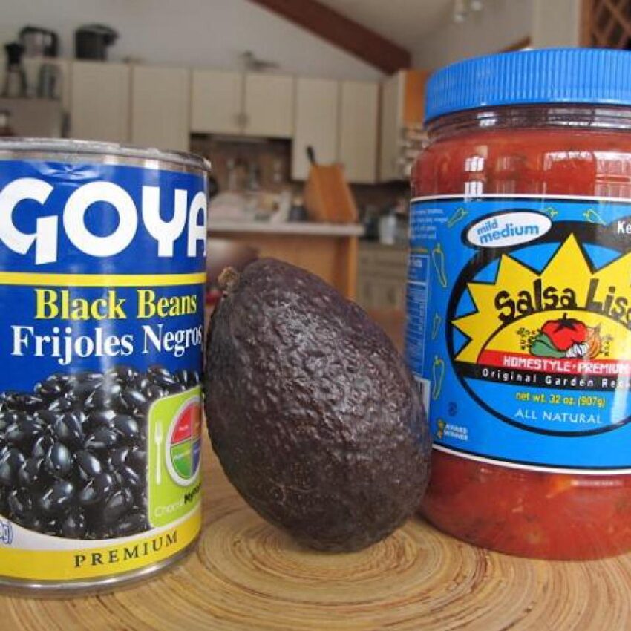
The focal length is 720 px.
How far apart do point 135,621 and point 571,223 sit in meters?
0.30

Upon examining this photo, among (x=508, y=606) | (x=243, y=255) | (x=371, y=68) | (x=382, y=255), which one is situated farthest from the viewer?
(x=371, y=68)

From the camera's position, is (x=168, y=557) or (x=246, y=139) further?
(x=246, y=139)

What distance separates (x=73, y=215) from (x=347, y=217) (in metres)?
2.55

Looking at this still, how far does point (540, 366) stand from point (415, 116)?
4.55m

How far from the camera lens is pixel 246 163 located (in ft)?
17.5

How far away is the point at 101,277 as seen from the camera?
13.6 inches

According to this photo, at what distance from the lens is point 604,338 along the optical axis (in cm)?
40

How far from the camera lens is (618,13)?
8.75 ft

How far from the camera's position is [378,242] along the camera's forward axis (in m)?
4.73

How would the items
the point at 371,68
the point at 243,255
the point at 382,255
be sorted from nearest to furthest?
the point at 243,255 < the point at 382,255 < the point at 371,68

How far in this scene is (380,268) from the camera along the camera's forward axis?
448cm

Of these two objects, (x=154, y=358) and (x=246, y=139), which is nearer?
(x=154, y=358)

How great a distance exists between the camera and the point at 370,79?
17.3 feet

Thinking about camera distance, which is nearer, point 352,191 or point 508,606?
point 508,606

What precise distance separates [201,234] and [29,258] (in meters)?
0.09

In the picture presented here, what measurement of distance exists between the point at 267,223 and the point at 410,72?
2455mm

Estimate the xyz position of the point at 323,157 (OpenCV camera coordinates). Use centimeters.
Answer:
(5, -111, 509)

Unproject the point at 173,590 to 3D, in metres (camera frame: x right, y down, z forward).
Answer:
(-0.07, 0.14, 0.37)

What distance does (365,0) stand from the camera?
460 cm

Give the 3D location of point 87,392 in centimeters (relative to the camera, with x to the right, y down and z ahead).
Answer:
(-11, 4, 35)

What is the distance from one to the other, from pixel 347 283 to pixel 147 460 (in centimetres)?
234

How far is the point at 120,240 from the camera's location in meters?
0.35
